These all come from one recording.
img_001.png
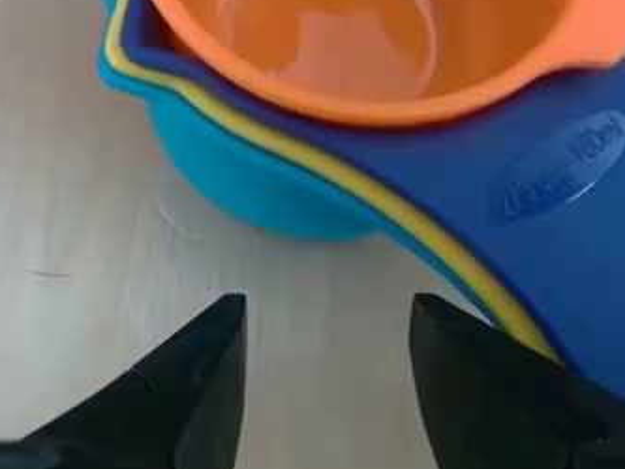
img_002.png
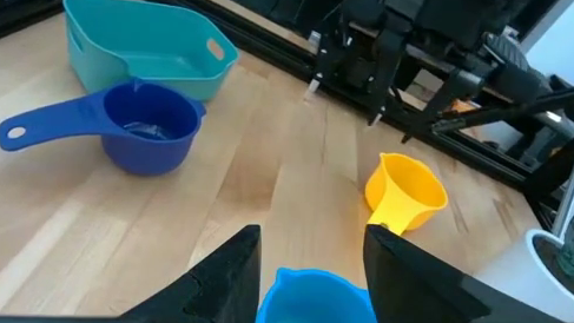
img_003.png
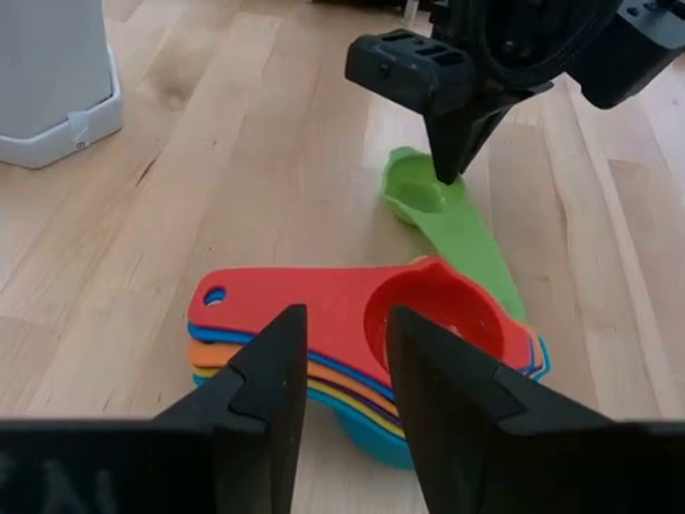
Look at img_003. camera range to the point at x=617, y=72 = 8.9 in.
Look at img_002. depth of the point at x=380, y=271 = 3.6 in.
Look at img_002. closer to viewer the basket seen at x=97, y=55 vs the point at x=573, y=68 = The basket seen at x=97, y=55.
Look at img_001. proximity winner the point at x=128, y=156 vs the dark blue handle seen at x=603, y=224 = The dark blue handle seen at x=603, y=224.
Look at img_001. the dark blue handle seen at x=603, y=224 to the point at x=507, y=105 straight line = 0.8 in.
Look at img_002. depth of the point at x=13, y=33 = 14.2 in.
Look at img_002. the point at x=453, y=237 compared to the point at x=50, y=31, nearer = The point at x=50, y=31.
